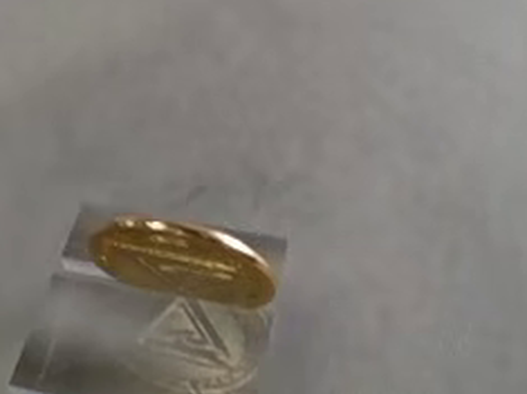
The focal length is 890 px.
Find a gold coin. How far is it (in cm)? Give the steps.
Position in the image: (160, 256)
Opposite edges: (90, 241), (272, 276)
Span in the image = sqrt((272 - 90)^2 + (276 - 241)^2) = 185 px
Real span ≈ 2.5 cm
Depth = focal length * real span / span in the image = 890 * 2.5 / 185 = 12.0 cm
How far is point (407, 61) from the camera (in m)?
0.173
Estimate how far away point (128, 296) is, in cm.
12.2
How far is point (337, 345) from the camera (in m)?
0.132
